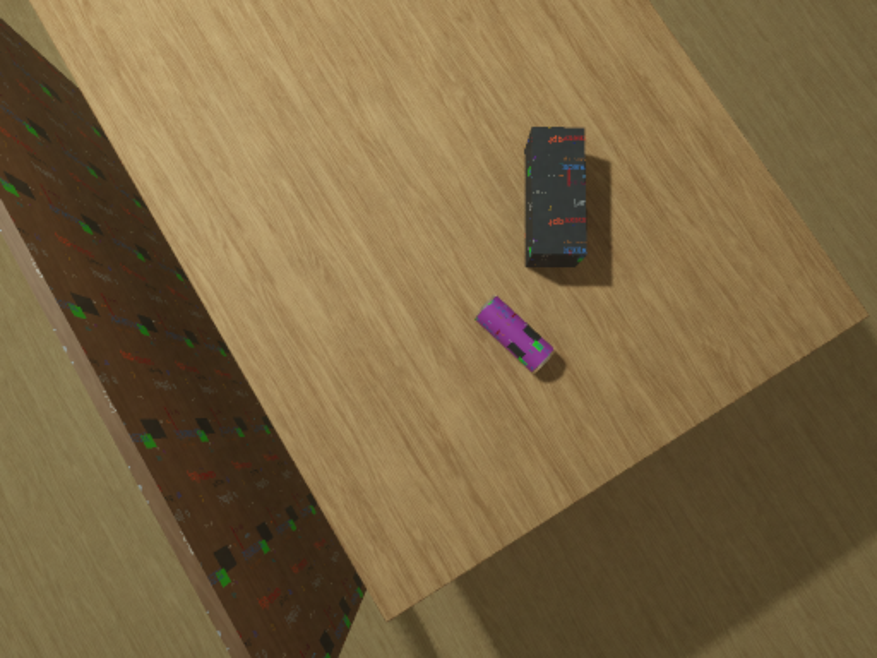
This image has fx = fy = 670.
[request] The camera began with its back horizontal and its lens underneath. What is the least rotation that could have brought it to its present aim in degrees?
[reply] 7
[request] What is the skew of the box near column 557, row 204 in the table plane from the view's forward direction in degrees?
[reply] 2
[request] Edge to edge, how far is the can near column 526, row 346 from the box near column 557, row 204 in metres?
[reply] 0.074
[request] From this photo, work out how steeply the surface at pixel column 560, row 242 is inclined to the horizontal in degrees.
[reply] 0
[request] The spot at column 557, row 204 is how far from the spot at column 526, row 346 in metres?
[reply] 0.227
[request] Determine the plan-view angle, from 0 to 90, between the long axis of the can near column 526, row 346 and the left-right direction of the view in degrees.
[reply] 43
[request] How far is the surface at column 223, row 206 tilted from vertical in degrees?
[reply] 90
